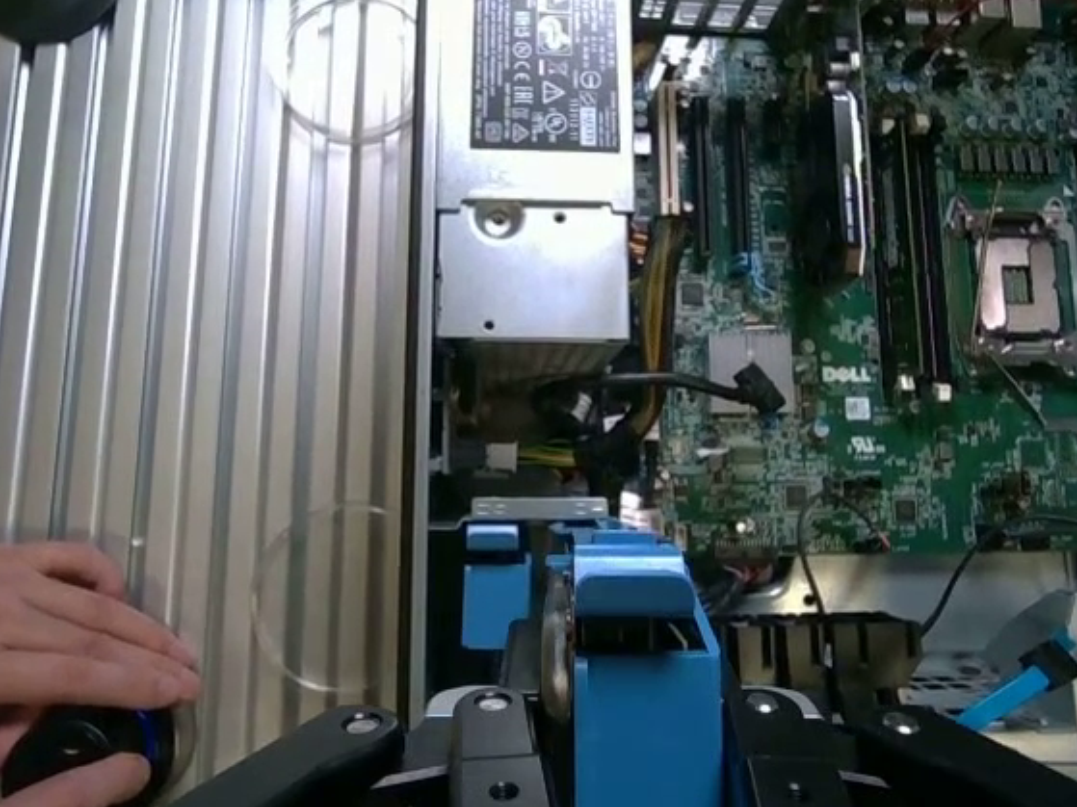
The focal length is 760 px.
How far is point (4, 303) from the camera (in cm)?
40.3
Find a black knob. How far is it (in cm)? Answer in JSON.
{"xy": [74, 736], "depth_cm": 32.4}
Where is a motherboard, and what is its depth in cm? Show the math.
Position in the image: (968, 370)
Endpoints: (913, 51), (913, 551)
Span in the image = 551 - 51 = 500 px
Actual span ≈ 28.0 cm
Depth = focal length × actual span / span in the image = 760 × 28.0 / 500 = 42.6 cm
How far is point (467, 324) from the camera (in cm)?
24.4
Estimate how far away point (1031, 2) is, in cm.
41.4
